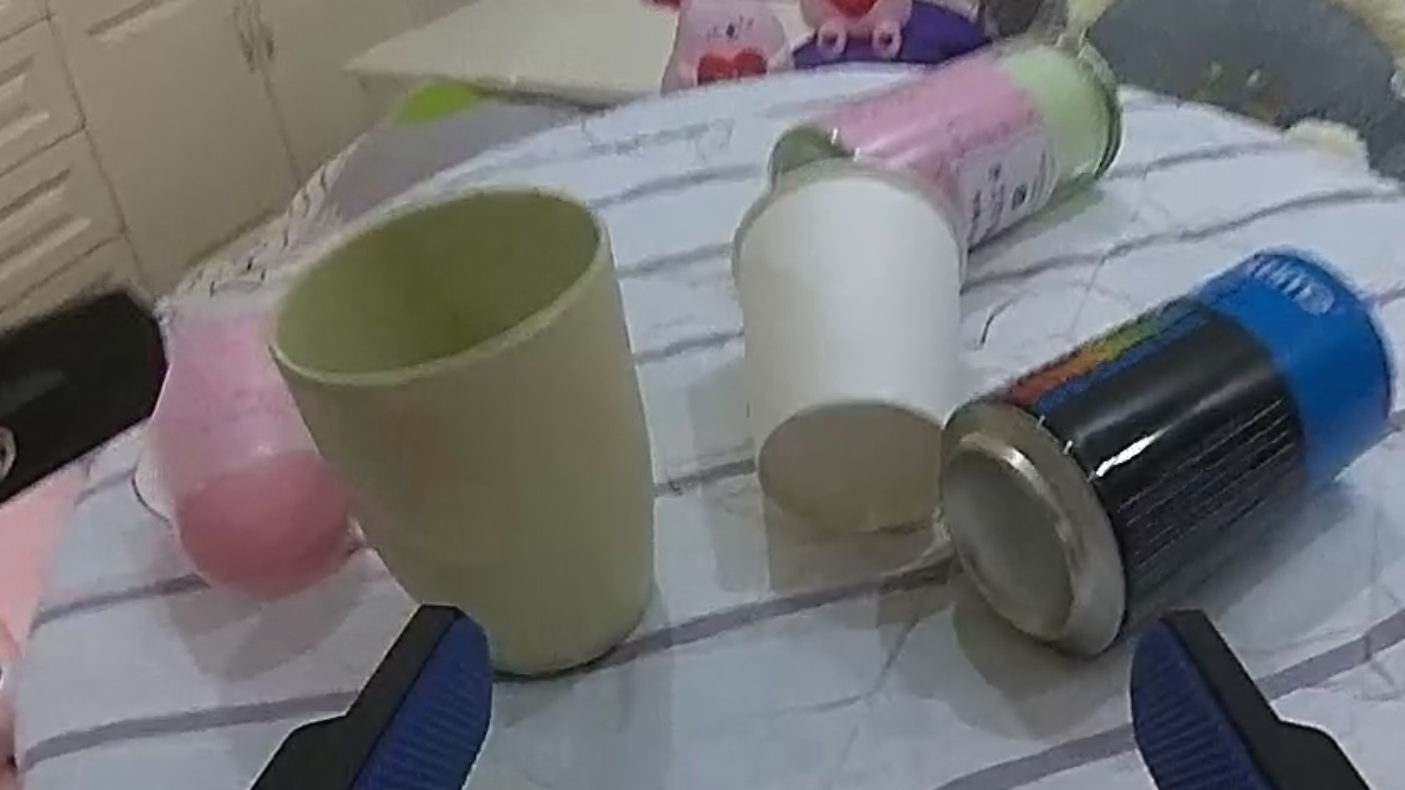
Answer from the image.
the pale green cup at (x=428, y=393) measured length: 11.3 centimeters.
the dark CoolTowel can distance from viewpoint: 20.0 centimeters.
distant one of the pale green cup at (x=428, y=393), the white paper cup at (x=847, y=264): The white paper cup.
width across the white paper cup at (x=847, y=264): 5.5 centimeters.
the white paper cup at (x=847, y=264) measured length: 10.4 centimeters.
